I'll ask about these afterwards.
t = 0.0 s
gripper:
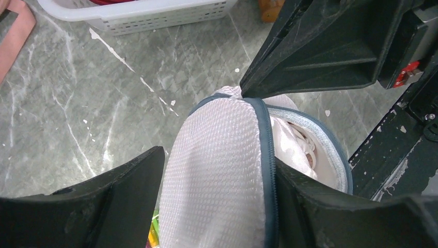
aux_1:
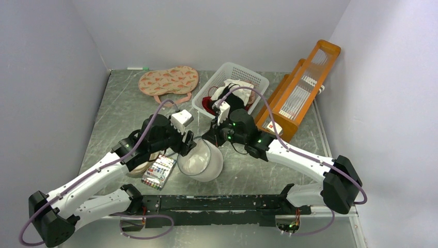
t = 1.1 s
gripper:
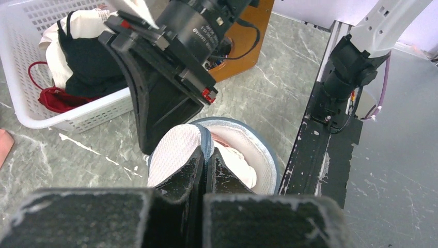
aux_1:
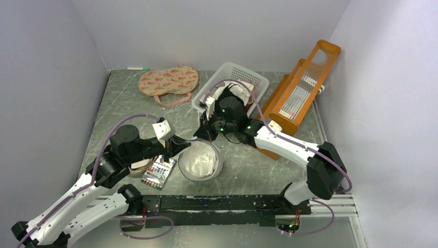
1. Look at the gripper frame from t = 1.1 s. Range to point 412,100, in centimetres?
53.2 centimetres
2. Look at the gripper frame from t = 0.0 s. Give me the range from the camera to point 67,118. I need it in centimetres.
31.8 centimetres
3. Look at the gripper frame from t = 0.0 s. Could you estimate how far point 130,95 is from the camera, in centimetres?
33.1 centimetres
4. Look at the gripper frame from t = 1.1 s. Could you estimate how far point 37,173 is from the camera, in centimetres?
39.6 centimetres
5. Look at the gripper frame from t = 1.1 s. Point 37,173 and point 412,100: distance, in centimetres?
82.0 centimetres
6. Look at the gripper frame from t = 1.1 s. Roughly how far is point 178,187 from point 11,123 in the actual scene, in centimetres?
53.6 centimetres
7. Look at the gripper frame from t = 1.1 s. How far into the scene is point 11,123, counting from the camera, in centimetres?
44.0 centimetres
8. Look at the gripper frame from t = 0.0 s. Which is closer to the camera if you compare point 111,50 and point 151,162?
point 151,162
